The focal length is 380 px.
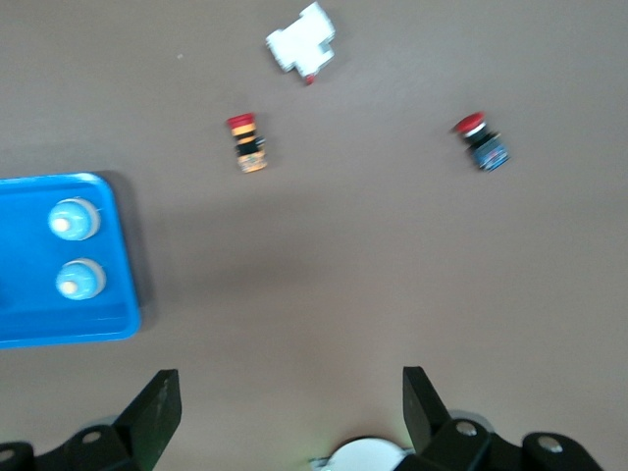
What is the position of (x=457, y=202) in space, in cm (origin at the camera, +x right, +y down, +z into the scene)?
(20.9, -5.1, 56.0)

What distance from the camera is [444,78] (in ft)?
1.691

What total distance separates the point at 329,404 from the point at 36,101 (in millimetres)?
649

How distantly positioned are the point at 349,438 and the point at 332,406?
0.242 feet

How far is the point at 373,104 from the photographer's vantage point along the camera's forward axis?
0.526 m

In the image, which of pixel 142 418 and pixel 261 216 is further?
pixel 261 216

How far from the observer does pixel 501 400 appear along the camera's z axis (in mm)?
649

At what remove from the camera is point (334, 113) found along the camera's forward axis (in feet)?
1.739

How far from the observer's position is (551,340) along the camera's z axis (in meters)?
0.618

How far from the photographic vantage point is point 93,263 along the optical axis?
0.585 meters

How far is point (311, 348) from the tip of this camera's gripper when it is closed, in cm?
48.0

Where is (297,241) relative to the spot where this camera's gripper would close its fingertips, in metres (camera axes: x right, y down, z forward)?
(-0.017, -0.052, 0.416)

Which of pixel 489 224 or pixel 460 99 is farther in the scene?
pixel 489 224

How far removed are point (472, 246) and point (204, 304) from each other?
42.9 centimetres

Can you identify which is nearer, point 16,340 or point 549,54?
point 549,54

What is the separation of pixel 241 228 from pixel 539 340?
20.25 inches

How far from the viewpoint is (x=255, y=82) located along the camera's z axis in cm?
52.1

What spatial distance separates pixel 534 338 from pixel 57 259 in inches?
30.57

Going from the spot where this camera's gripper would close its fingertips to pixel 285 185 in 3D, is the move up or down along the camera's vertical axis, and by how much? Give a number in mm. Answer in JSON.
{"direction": "up", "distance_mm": 135}

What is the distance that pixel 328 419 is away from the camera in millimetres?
663

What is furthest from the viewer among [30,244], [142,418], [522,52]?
[30,244]

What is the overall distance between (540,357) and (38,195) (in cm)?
83.5

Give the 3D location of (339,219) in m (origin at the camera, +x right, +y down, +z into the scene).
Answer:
(0.034, -0.026, 0.569)

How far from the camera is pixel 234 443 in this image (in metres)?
0.679

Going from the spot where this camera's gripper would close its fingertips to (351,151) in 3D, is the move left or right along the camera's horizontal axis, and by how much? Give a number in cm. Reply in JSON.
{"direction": "right", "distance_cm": 6.1}

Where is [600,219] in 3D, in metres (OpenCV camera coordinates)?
(0.425, -0.027, 0.564)

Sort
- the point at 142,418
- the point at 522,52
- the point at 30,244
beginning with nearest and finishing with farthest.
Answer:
the point at 142,418, the point at 522,52, the point at 30,244
